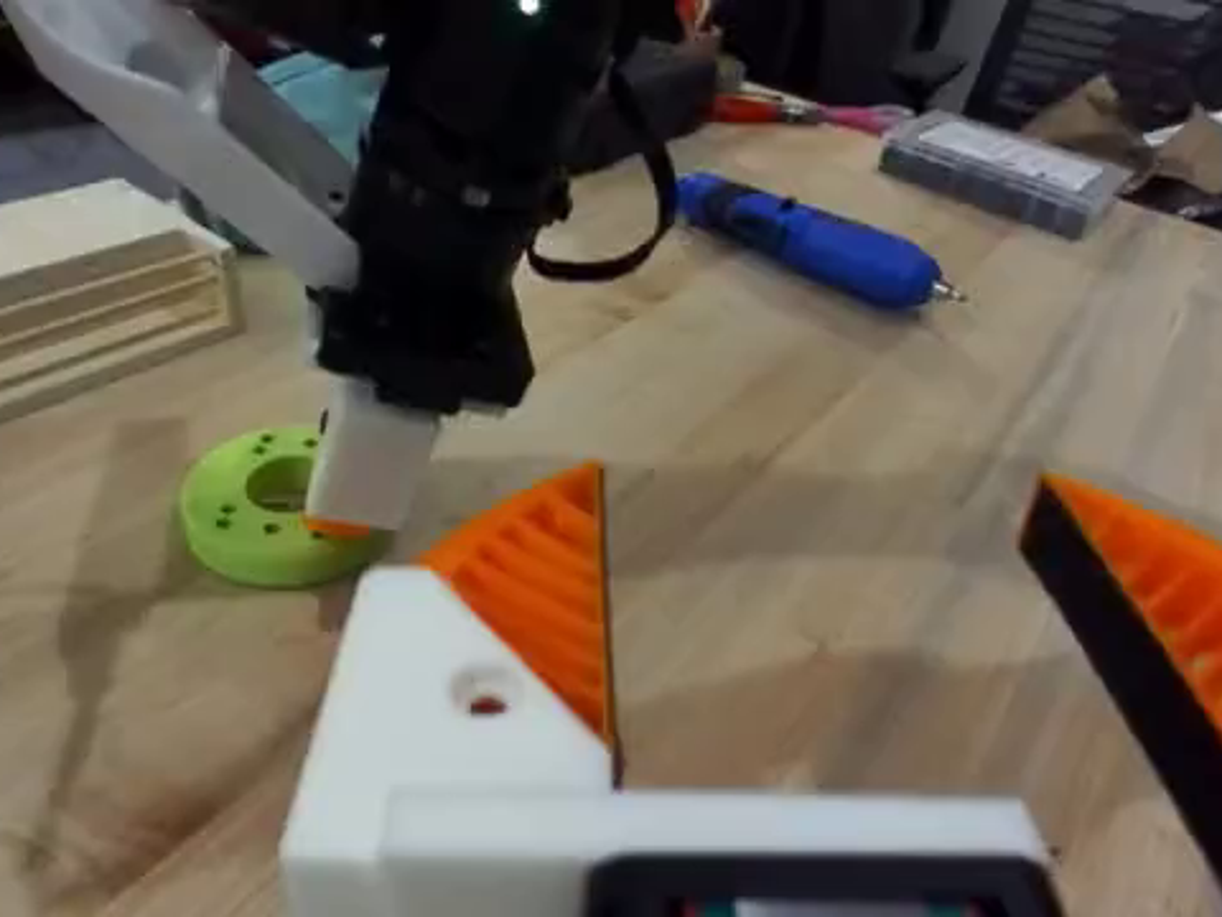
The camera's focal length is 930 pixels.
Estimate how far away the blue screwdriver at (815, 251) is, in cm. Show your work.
Real size ≈ 4.4 cm
Edge pixels: (805, 277), (829, 215)
Size in pixels = √((829 − 805)² + (277 − 215)²) = 66 px
Depth = focal length × real size / size in pixels = 930 × 4.4 / 66 = 62.0 cm
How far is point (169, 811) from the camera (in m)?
0.29
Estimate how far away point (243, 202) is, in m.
0.25
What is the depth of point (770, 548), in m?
0.43
